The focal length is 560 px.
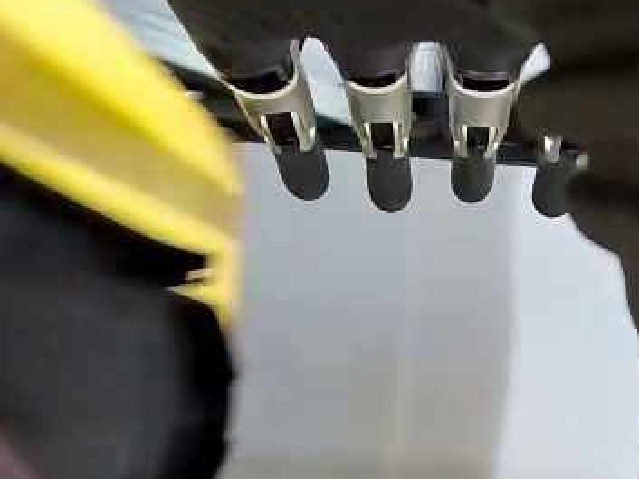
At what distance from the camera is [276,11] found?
87 mm

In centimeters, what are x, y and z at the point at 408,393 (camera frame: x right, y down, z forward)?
(9.9, 17.6, 62.5)

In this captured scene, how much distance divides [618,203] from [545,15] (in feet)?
0.065

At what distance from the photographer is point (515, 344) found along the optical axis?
0.630 metres

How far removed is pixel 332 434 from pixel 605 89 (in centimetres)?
60.6

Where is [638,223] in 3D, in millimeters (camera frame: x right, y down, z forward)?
(32, -2, 53)

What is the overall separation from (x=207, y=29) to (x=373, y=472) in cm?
59.5

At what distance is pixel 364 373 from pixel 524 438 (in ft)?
0.670

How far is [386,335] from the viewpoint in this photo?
637mm

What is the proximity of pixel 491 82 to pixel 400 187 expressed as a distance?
0.194ft

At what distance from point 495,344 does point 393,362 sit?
12.3cm

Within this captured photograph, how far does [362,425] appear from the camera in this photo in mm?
616

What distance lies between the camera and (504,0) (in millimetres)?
60

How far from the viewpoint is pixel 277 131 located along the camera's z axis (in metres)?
0.150

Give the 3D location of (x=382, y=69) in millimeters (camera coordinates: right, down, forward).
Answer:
(17, -42, 150)

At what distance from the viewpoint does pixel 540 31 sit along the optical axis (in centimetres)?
5.9

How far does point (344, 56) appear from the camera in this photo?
14.4 centimetres

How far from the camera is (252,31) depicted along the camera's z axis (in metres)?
0.093
